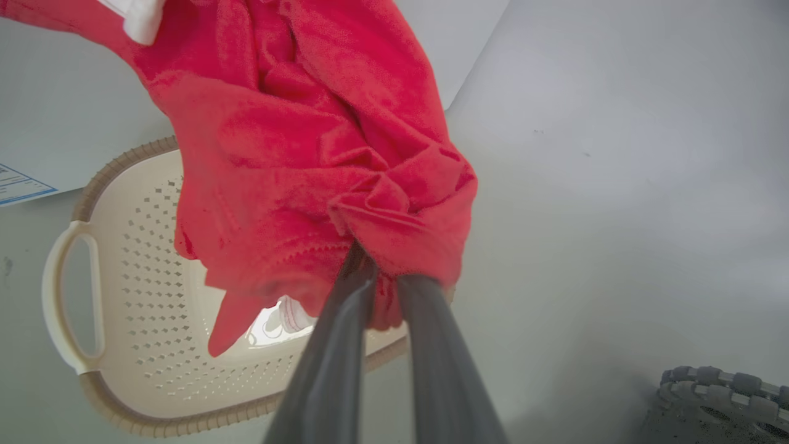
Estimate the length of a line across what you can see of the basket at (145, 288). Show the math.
Physical size ≈ 20.1 cm
Edges: (82, 196), (236, 421)
Apparent size = √((236 - 82)² + (421 - 196)²) = 273 px
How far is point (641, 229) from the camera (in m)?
0.492
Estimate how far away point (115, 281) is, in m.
0.235
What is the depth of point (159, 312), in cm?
27.0
